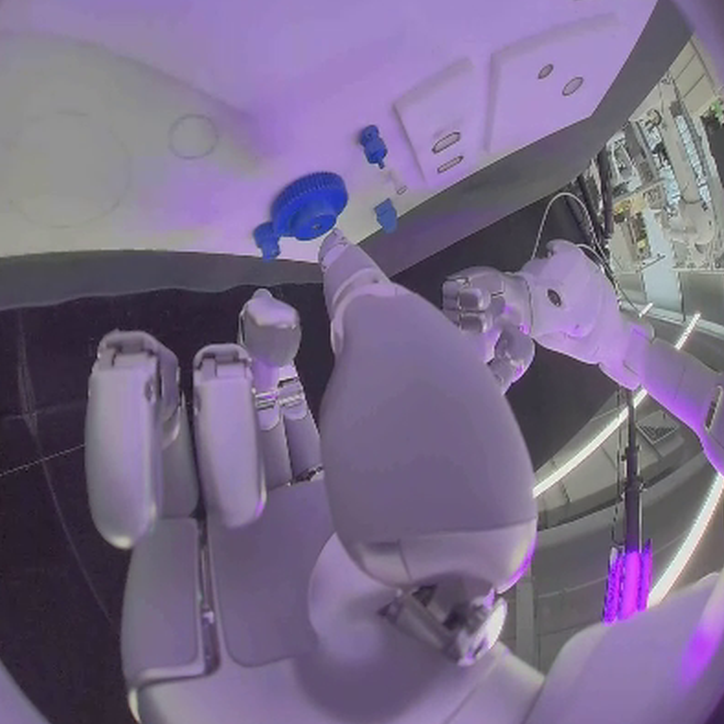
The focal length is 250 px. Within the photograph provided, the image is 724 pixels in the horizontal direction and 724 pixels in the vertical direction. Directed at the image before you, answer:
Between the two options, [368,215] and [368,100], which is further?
[368,215]

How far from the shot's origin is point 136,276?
139mm

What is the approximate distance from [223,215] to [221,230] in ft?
0.05

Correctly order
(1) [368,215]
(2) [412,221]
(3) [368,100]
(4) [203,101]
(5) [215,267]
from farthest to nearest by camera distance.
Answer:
(2) [412,221] > (1) [368,215] > (5) [215,267] > (3) [368,100] > (4) [203,101]

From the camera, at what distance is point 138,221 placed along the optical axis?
0.09m

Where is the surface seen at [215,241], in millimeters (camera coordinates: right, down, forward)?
(-111, -73, 158)

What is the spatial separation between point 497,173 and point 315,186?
255mm

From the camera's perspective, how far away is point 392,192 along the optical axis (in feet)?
0.70

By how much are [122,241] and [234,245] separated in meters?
0.09

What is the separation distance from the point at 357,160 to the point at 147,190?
0.436 ft

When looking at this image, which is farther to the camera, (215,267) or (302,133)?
(215,267)

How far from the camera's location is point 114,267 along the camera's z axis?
115 millimetres

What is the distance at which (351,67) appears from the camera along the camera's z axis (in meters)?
0.08

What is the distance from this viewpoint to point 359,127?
11.8cm

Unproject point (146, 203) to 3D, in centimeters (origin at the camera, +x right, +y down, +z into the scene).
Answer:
(-11.3, -6.5, 8.7)

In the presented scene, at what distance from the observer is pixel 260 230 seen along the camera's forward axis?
0.17m

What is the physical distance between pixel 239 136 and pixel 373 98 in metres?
0.07

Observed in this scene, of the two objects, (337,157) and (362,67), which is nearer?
(362,67)

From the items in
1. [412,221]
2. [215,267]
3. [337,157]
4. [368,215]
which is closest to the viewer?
[337,157]

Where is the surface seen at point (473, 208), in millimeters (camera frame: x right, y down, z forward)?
(195, -204, 368)

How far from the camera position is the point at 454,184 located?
25.1 cm

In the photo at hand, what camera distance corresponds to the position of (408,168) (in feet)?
0.60

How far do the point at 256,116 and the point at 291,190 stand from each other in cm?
6.0
